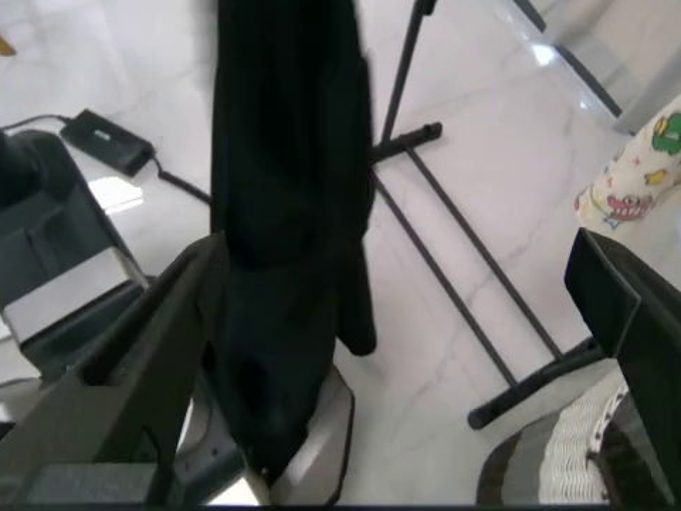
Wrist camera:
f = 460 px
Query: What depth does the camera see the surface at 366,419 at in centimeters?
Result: 97.9
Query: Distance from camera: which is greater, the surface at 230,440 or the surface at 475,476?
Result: surface at 475,476
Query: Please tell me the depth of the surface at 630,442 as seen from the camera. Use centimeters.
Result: 84.2
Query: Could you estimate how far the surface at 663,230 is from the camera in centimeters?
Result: 125.3
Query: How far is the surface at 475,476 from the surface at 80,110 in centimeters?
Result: 132.8
